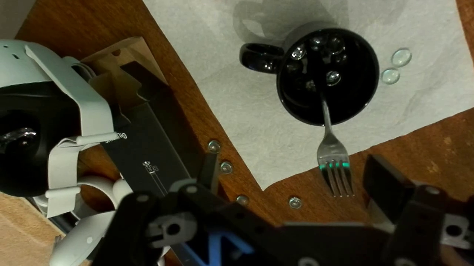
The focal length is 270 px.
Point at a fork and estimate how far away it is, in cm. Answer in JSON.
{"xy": [331, 150], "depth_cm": 22.0}
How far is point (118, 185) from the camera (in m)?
0.39
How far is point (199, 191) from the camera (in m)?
0.11
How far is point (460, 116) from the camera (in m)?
0.32
